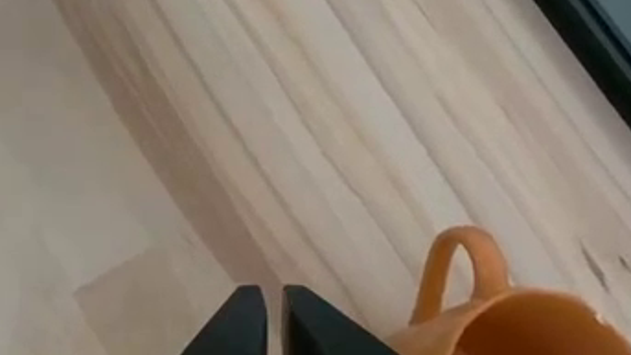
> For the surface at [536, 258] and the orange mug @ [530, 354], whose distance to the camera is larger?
The surface at [536, 258]
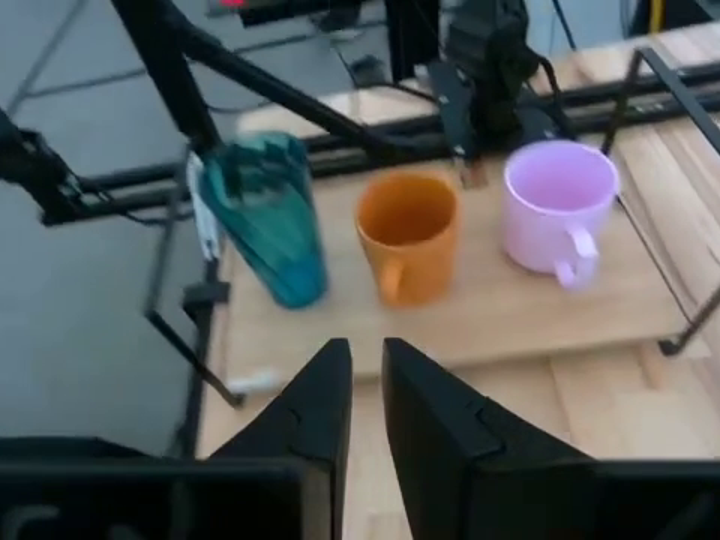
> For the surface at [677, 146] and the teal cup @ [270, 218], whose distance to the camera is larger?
The surface at [677, 146]
